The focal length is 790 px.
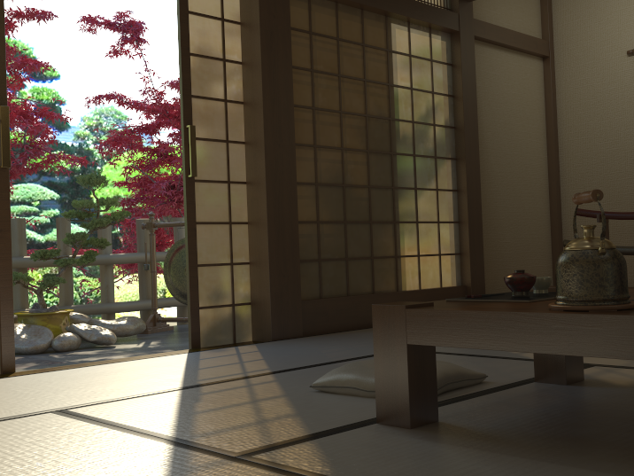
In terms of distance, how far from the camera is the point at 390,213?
565 cm

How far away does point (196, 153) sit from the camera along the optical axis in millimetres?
4580

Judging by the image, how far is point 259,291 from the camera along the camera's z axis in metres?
4.80

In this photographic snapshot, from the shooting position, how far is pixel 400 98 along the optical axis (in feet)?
19.0

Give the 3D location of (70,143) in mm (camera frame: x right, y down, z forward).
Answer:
(-3304, -1270, 10538)

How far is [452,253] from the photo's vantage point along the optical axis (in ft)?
20.1

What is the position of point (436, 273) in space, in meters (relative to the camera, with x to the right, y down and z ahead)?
(0.92, 0.27, 5.99)

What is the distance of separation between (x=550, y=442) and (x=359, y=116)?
147 inches

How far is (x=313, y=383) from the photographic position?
290cm

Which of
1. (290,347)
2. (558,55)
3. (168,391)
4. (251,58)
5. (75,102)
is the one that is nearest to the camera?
(168,391)

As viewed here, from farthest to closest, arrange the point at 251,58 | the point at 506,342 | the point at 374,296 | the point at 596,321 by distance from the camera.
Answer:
the point at 374,296, the point at 251,58, the point at 506,342, the point at 596,321

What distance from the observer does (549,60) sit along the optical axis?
7116mm

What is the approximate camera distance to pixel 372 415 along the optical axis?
2.43 m

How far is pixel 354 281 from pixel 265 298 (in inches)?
33.0

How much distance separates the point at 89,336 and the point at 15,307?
45.9 inches

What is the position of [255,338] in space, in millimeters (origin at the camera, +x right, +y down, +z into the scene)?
(-379, 616, 4833)

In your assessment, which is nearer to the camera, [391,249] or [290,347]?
[290,347]

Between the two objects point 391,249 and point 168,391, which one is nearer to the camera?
point 168,391

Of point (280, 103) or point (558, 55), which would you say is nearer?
point (280, 103)

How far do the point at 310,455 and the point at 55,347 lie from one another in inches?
157

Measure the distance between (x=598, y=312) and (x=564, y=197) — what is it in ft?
18.1

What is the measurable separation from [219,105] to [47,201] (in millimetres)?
6312

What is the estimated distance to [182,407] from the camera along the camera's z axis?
2691mm
